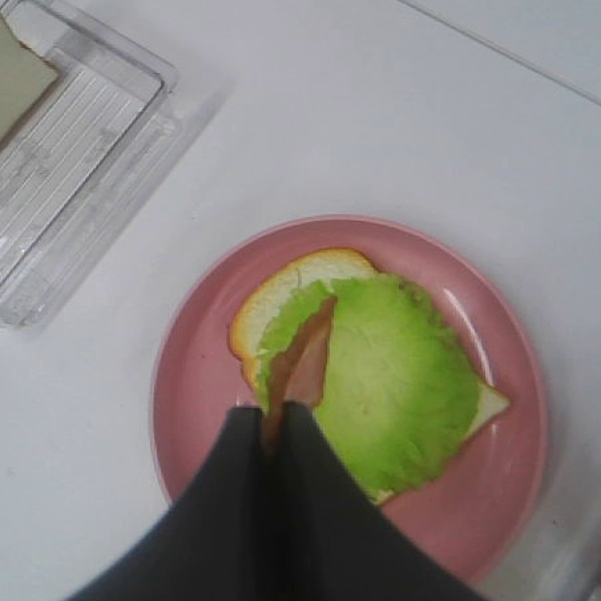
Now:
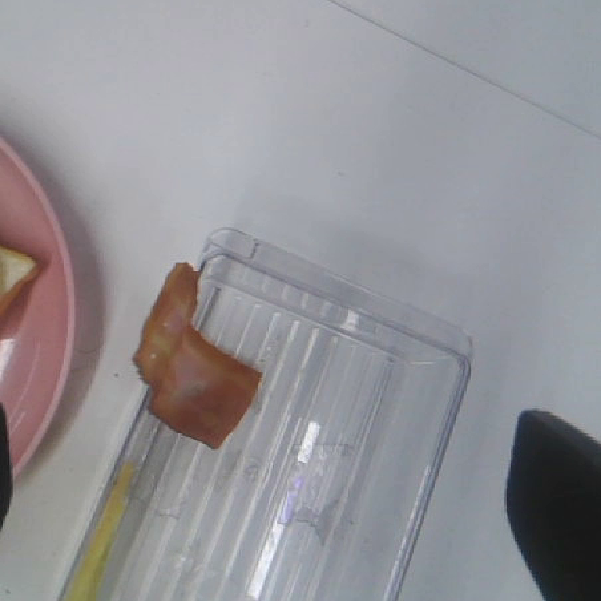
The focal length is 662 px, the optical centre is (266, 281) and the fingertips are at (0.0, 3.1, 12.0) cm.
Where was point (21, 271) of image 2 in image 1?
[497, 405]
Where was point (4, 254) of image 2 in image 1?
[486, 388]
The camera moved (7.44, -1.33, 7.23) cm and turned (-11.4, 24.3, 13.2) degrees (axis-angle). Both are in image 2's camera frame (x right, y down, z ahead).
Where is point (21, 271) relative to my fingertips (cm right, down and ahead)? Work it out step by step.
Match in image 1: (497, 405)
Lens distortion: small
With the camera's turn undone = (497, 405) rotated by (11.4, -24.3, -13.2) degrees = (214, 247)
Disparity in x = 214 - 21 = 193 px
Pixels from centre = 214 - 266 = -52 px
Depth = (focal length * move right - pixels from centre * move ahead) / disparity = (662 * 7.44 - (-52) * 7.23) / 193 = (4925.28 - (-375.96)) / 193 = 5301.24 / 193 = 27.5 cm
Right of the camera = (x - centre x) * depth / focal length = (21 - 266) * 27.5 / 662 = -10.2 cm
Down from the camera = (y - centre y) * depth / focal length = (271 - 281) * 27.5 / 662 = -0.4 cm
From the fingertips = (right, down, depth) - fingertips = (-10.2, -0.4, 27.5) - (0.0, 3.1, 12.0) = (-10.2, -3.5, 15.5) cm
Between the fingers? no
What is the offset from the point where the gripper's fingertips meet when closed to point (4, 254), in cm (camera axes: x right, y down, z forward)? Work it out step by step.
Match in image 1: (486, 388)
Lens distortion: small
With the camera's turn undone = (486, 388) rotated by (11.4, -24.3, -13.2) degrees = (201, 234)
Disparity in x = 201 - 4 = 197 px
Pixels from centre = 201 - 266 = -65 px
Depth = (focal length * move right - pixels from centre * move ahead) / disparity = (662 * 7.44 - (-65) * 7.23) / 197 = (4925.28 - (-469.95)) / 197 = 5395.23 / 197 = 27.4 cm
Right of the camera = (x - centre x) * depth / focal length = (4 - 266) * 27.4 / 662 = -10.8 cm
Down from the camera = (y - centre y) * depth / focal length = (254 - 281) * 27.4 / 662 = -1.1 cm
From the fingertips = (right, down, depth) - fingertips = (-10.8, -1.1, 27.4) - (0.0, 3.1, 12.0) = (-10.8, -4.2, 15.4) cm
Between the fingers? no
